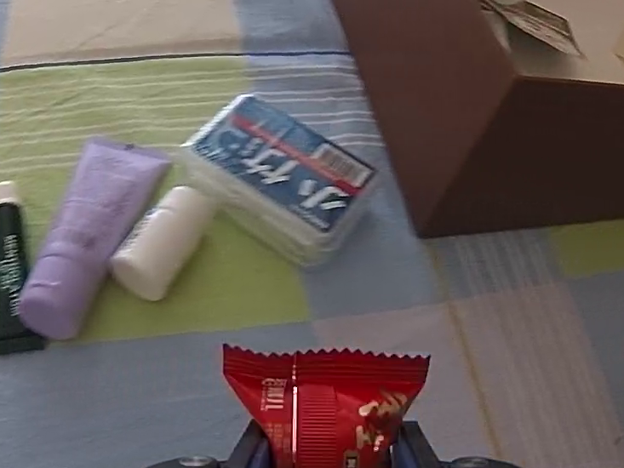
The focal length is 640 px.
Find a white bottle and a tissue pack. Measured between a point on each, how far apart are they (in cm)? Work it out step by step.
White bottle: pixel (163, 245), depth ≈ 26.1 cm
Tissue pack: pixel (286, 180), depth ≈ 28.4 cm
Offset in the image plane ≈ 5.9 cm
Depth offset = 28.4 - 26.1 = 2.3 cm
Distance = √(offset in the image plane² + depth offset²) = √(5.9² + 2.3²) = 6.3 cm
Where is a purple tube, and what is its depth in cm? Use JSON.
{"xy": [87, 241], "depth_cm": 25.4}
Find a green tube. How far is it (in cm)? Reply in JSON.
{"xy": [13, 266], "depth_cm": 25.3}
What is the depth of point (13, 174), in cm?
28.7
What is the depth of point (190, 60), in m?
0.348
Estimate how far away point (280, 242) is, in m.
0.290
